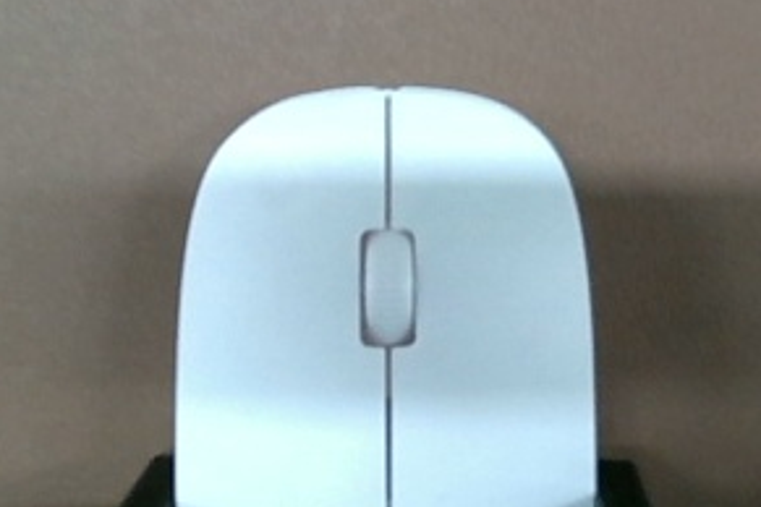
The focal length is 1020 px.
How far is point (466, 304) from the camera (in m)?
0.143
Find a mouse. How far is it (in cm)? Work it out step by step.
Location: (385, 448)
Opposite edges: (176, 414), (592, 414)
Apparent size = 592 − 176 = 416 px
Physical size ≈ 5.7 cm
Depth = focal length × physical size ÷ apparent size = 1020 × 5.7 ÷ 416 = 14.0 cm
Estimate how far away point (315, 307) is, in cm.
14.1
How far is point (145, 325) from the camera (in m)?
0.158
